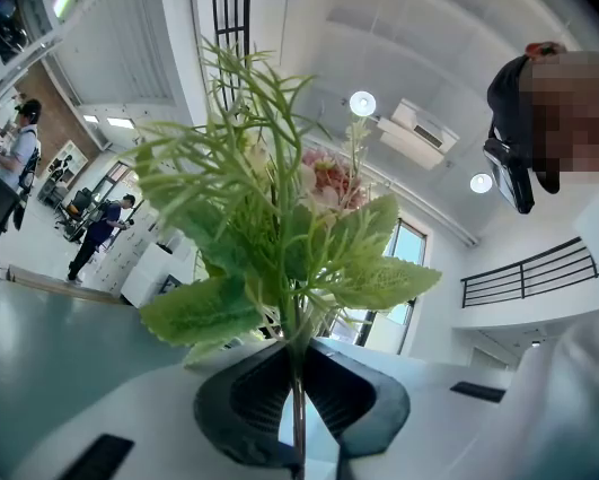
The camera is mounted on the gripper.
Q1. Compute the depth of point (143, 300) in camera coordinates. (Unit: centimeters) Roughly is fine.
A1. 195

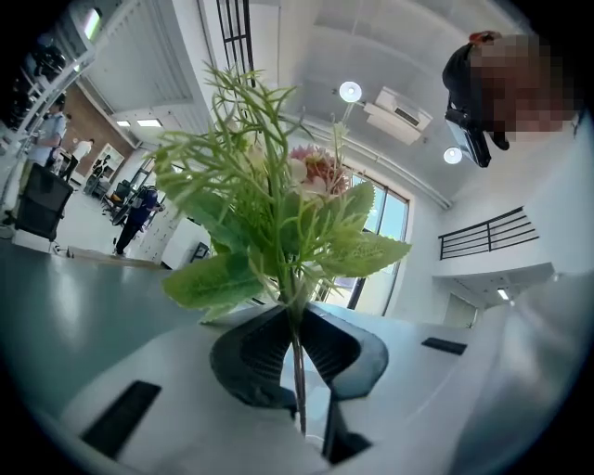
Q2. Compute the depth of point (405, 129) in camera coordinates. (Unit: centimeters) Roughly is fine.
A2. 254

